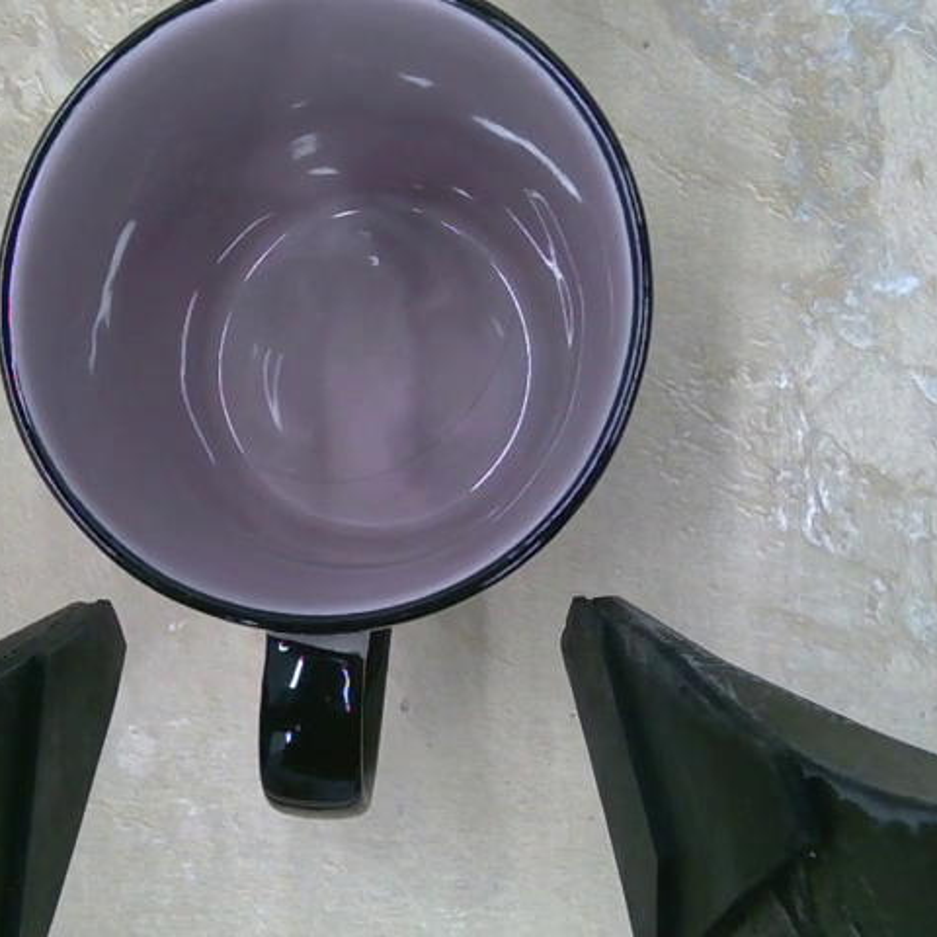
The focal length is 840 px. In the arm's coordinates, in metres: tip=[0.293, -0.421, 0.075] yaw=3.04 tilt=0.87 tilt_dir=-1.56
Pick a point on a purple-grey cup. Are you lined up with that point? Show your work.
Purple-grey cup: at (328, 301)
Where the gripper would land, going straight down: (347, 618)
Offset right in the image ≈ -0.012 m
Offset up in the image ≈ 0.067 m
Image right, in the arm's axes = (cos(yaw), sin(yaw)) = (cos(3.04), sin(3.04)) = (-0.995, 0.101)
Image up, in the arm's axes = (-sin(yaw), cos(yaw)) = (-0.101, -0.995)
Move = offset right · image right + offset up · image up = -0.012 · (-0.995, 0.101) + 0.067 · (-0.101, -0.995) = (0.005, -0.068) m
Goal = tip + move = (0.293, -0.421) + (0.005, -0.068) = (0.298, -0.489) m
Length of the move = √(0.005² + (-0.068)²) = 0.068 m
Lined up (within 0.02 m)? 0.068 ≥ 0.02, so no
